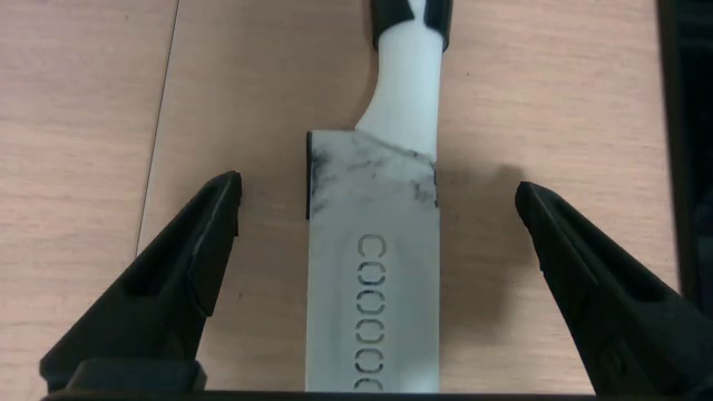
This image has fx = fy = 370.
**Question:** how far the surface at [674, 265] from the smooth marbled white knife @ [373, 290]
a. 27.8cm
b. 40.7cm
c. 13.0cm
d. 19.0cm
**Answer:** c

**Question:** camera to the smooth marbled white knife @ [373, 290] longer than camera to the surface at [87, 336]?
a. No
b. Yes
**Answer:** b

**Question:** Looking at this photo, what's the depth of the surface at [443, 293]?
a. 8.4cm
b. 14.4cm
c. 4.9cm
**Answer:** b

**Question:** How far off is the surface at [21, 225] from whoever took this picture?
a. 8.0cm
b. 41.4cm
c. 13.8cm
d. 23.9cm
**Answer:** c

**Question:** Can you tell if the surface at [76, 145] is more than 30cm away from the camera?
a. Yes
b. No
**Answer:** b

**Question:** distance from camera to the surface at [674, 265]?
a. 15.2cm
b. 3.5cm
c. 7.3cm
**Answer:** a

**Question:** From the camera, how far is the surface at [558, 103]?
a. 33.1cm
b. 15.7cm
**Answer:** b

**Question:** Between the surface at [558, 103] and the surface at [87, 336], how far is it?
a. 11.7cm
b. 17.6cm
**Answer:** b

